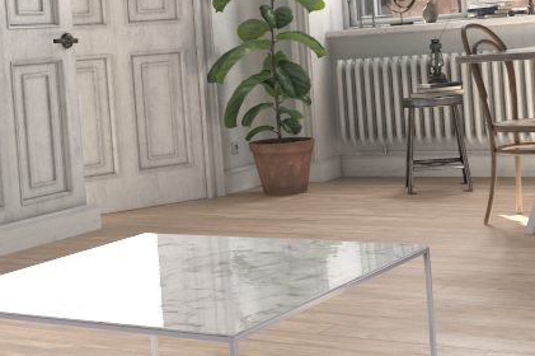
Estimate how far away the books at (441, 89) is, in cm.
639.3
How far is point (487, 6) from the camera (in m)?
6.740
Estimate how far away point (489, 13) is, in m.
6.753
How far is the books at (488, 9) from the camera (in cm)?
676.1
